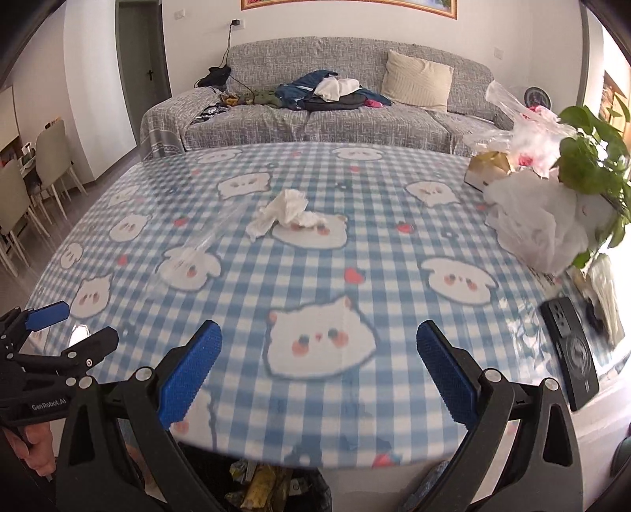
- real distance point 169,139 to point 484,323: 138.7 centimetres
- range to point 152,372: 6.2 centimetres
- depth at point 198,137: 98.0 centimetres
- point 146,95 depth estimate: 215.6 centimetres
